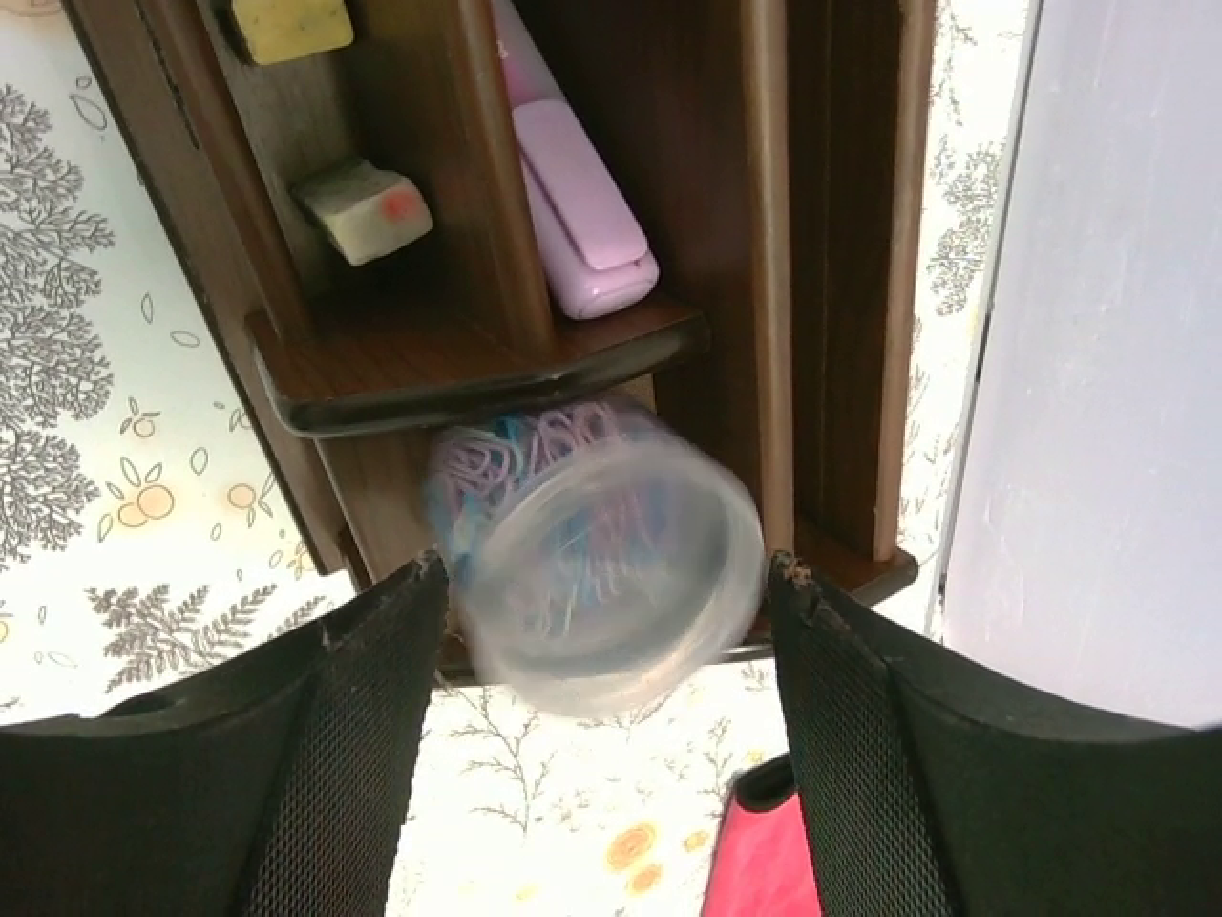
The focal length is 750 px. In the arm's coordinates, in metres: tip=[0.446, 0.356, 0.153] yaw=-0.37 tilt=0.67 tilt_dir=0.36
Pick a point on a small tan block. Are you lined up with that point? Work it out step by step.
Small tan block: at (281, 29)
Spot straight below the gripper: (600, 559)
Gap right in the image ≈ -0.032 m
Gap up in the image ≈ 0.097 m
Image right, in the arm's axes = (cos(yaw), sin(yaw)) = (cos(-0.37), sin(-0.37)) = (0.932, -0.362)
Image up, in the arm's axes = (-sin(yaw), cos(yaw)) = (0.362, 0.932)
Move = gap right × image right + gap up × image up = -0.032 × (0.932, -0.362) + 0.097 × (0.362, 0.932) = (0.005, 0.102) m
Target = tip + move = (0.446, 0.356) + (0.005, 0.102) = (0.451, 0.458) m
Distance to move = √(0.005² + 0.102²) = 0.102 m
Lined up (within 0.02 m)? 0.102 ≥ 0.02, so no
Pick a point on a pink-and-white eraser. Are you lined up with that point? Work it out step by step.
Pink-and-white eraser: at (371, 211)
Spot straight below the gripper: (600, 559)
Gap right in the image ≈ -0.023 m
Gap up in the image ≈ 0.062 m
Image right, in the arm's axes = (cos(yaw), sin(yaw)) = (cos(-0.37), sin(-0.37)) = (0.932, -0.362)
Image up, in the arm's axes = (-sin(yaw), cos(yaw)) = (0.362, 0.932)
Move = gap right × image right + gap up × image up = -0.023 × (0.932, -0.362) + 0.062 × (0.362, 0.932) = (0.001, 0.066) m
Target = tip + move = (0.446, 0.356) + (0.001, 0.066) = (0.447, 0.422) m
Distance to move = √(0.001² + 0.066²) = 0.066 m
Lined up (within 0.02 m)? 0.066 ≥ 0.02, so no
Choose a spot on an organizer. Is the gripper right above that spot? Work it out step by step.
Organizer: at (757, 125)
Spot straight below the gripper: (600, 559)
Gap right in the image ≈ 0.030 m
Gap up in the image ≈ 0.079 m
Image right, in the arm's axes = (cos(yaw), sin(yaw)) = (cos(-0.37), sin(-0.37)) = (0.932, -0.362)
Image up, in the arm's axes = (-sin(yaw), cos(yaw)) = (0.362, 0.932)
Move = gap right × image right + gap up × image up = 0.030 × (0.932, -0.362) + 0.079 × (0.362, 0.932) = (0.057, 0.063) m
Target = tip + move = (0.446, 0.356) + (0.057, 0.063) = (0.503, 0.419) m
Distance to move = √(0.057² + 0.063²) = 0.085 m
Lined up (within 0.02 m)? 0.085 ≥ 0.02, so no
